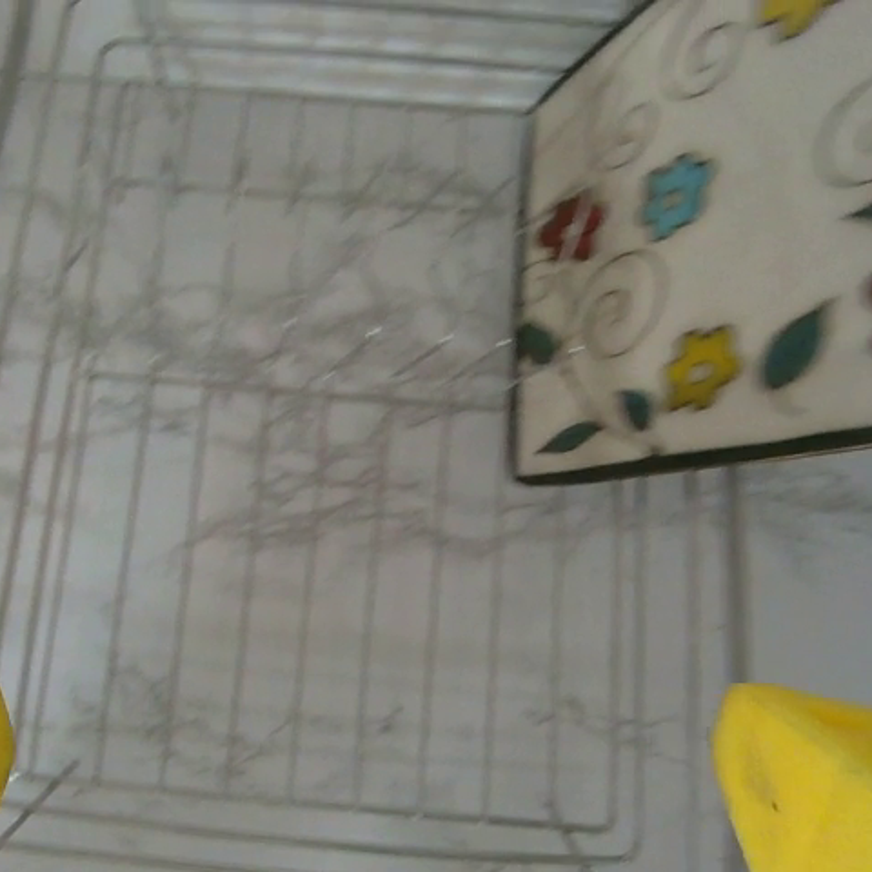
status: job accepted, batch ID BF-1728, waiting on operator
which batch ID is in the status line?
BF-1728
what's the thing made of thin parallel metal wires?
a wire rack
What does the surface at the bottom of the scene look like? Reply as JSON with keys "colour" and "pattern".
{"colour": "white and grey", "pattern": "marbled"}
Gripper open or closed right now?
The gripper is open.
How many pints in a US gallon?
8 pints
How far forward must the end effector still travel before its fingertips draw level with the flowered square plate @ (740, 255)? Answer in cm.
About 19.4 cm
